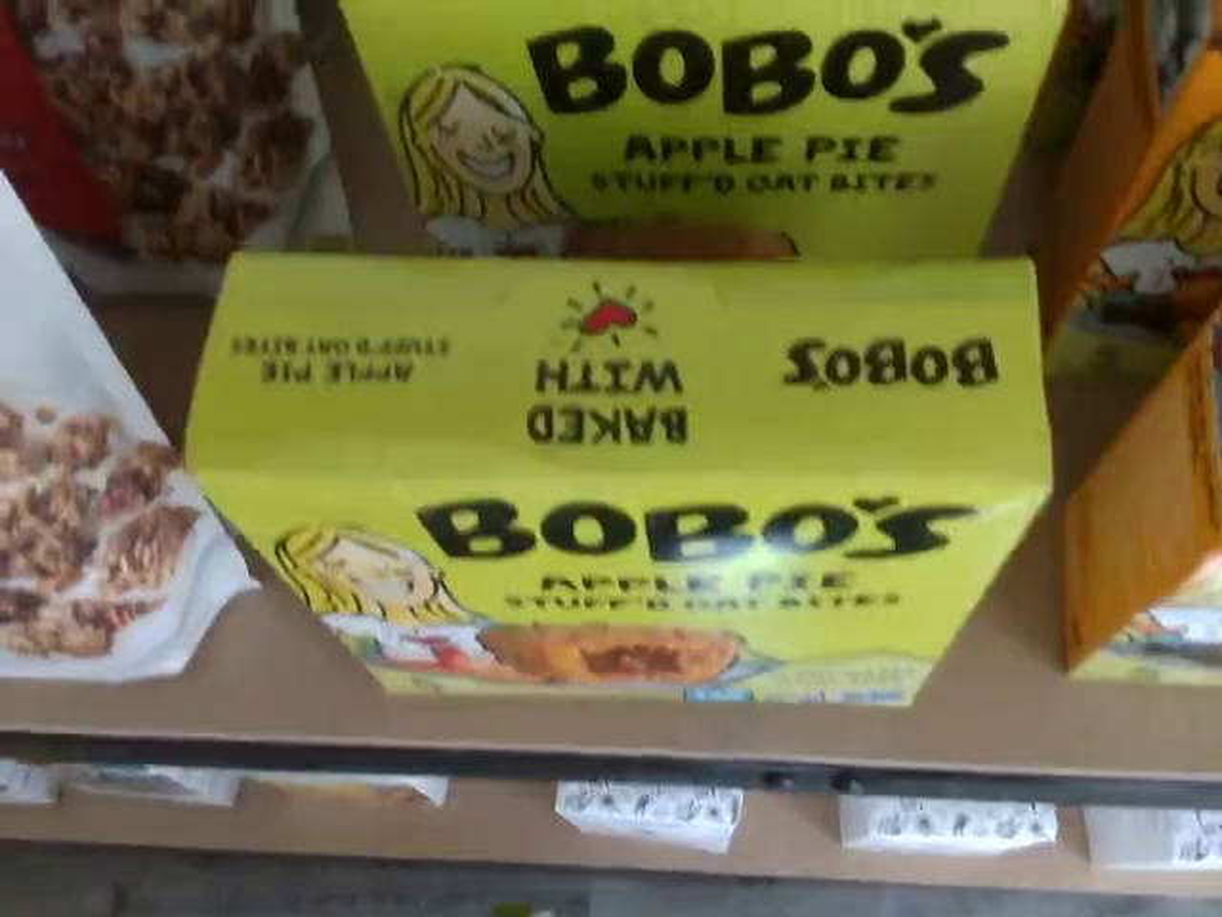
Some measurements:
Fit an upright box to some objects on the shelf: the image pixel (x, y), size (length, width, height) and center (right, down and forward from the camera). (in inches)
1. yellow-green snack box: [764, 482]; [5.9, 2.3, 6.0]; [0.2, 0.7, 10.9] in

